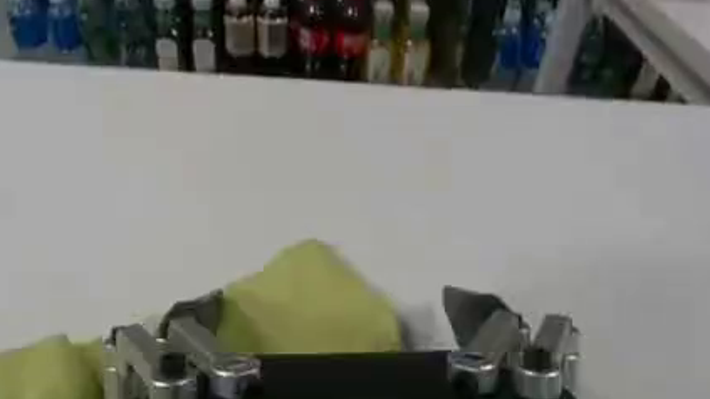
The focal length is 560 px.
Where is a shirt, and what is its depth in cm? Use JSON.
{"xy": [304, 300], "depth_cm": 23.0}
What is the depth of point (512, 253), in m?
0.259
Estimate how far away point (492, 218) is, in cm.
27.8
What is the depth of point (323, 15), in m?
1.064
